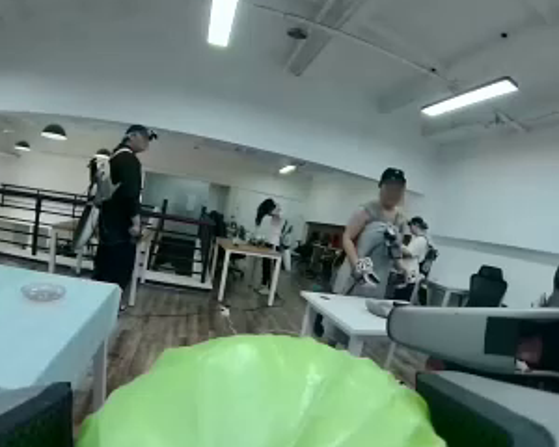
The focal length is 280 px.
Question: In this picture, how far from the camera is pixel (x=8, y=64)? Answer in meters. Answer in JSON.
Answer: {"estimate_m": 2.563}

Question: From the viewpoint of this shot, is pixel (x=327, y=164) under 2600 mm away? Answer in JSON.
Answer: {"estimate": false}

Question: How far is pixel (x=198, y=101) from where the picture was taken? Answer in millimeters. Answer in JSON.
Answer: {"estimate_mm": 3502}

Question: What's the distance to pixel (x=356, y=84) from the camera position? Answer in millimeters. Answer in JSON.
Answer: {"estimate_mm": 4086}

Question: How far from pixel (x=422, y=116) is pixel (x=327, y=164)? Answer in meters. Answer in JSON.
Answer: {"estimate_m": 1.940}

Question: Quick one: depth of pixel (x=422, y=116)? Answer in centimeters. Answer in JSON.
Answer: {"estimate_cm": 441.1}

